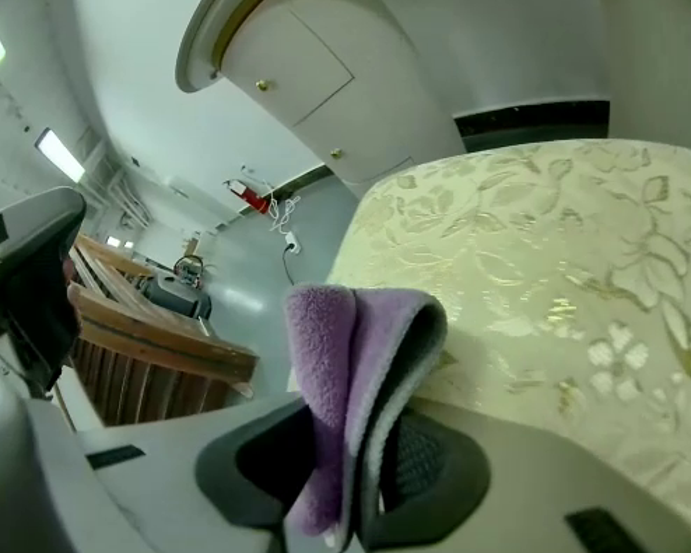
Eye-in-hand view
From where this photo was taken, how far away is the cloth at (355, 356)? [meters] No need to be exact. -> 0.08
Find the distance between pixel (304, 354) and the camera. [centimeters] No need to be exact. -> 8
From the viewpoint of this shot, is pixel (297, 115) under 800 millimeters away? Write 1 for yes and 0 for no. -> 1
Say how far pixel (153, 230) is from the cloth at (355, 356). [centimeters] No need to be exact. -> 631
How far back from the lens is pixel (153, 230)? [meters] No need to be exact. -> 4.08
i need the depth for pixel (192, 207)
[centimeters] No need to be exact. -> 315
